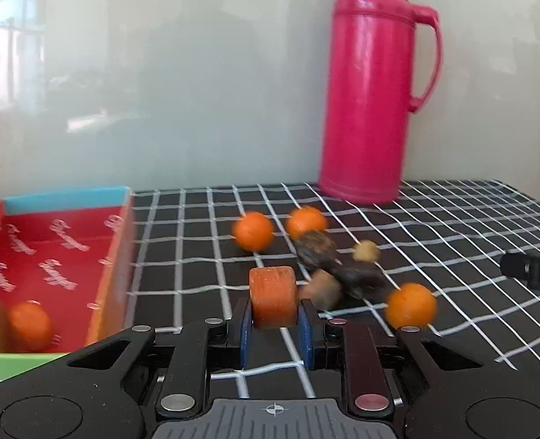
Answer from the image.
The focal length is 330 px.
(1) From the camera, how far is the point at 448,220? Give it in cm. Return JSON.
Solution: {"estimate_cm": 42.8}
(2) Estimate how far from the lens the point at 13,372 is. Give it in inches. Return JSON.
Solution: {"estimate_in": 4.5}
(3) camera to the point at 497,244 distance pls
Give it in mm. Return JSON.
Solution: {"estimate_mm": 364}
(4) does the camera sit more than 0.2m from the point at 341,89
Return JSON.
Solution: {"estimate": true}
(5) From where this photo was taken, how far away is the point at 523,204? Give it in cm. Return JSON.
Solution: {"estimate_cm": 51.1}
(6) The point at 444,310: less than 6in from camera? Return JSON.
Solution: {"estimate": false}
